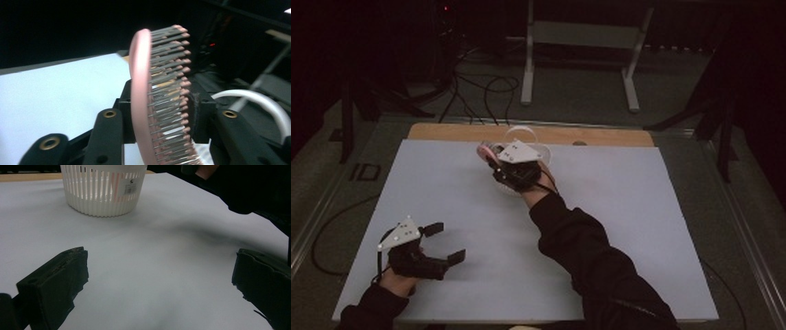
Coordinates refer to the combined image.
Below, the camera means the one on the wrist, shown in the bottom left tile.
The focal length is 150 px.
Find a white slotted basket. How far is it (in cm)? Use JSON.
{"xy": [103, 191], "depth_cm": 23.9}
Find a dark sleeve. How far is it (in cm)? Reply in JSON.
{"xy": [247, 196], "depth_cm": 24.3}
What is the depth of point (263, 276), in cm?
7.0
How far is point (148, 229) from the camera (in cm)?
28.3
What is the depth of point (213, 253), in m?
0.273
